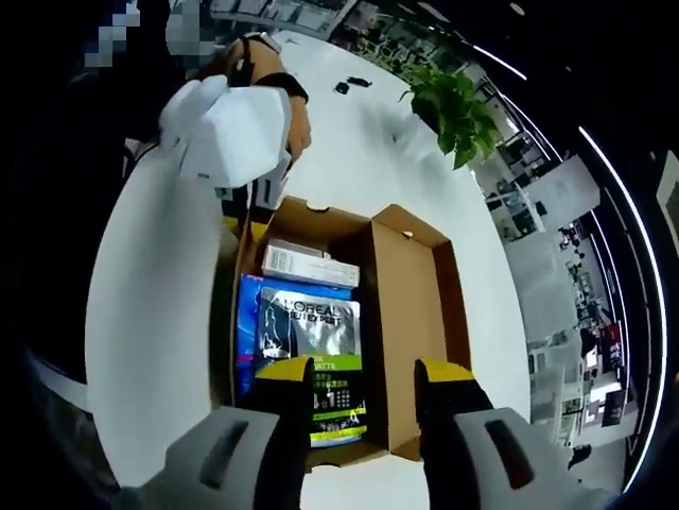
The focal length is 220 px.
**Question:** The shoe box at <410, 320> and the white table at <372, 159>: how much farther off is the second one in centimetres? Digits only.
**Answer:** 25.6

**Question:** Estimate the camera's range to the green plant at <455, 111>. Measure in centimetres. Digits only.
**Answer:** 46.1

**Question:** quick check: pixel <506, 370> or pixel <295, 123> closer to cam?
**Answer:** pixel <295, 123>

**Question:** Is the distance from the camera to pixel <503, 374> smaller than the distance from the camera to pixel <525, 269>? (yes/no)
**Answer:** Yes

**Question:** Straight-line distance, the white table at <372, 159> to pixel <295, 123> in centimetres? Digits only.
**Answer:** 39.5

